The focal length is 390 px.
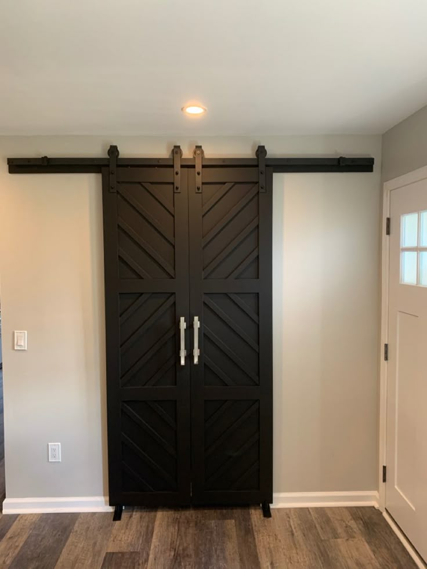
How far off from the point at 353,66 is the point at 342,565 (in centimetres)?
246

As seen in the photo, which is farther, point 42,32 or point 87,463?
point 87,463

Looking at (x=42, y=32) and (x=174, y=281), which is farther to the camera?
(x=174, y=281)

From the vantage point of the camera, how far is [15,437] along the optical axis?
8.41ft

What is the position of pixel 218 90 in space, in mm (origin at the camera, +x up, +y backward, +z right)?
(906, -1825, 23)

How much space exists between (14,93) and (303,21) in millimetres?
1373

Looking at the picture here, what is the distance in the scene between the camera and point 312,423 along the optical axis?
2.59 metres

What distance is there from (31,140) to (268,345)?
200 centimetres

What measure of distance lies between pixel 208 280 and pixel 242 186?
627mm

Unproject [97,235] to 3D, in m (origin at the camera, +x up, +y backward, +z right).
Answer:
(0.31, -2.51, -0.74)

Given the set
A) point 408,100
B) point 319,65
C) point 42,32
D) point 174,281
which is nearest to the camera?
point 42,32

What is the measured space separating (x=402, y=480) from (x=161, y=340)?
1.67 m

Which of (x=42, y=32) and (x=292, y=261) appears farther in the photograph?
(x=292, y=261)

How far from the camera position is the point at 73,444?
2.57 metres

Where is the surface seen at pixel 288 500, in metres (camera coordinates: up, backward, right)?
(-1.44, -2.60, 0.50)

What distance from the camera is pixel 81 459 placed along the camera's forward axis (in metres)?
2.58

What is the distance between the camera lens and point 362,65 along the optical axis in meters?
1.59

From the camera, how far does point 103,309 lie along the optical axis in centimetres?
254

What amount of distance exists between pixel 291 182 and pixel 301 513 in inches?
84.3

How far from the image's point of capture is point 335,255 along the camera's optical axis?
2549 mm

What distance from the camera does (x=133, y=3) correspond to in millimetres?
1183

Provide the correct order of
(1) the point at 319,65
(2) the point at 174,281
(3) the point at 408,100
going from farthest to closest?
(2) the point at 174,281, (3) the point at 408,100, (1) the point at 319,65

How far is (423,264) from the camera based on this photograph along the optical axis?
2.09 meters
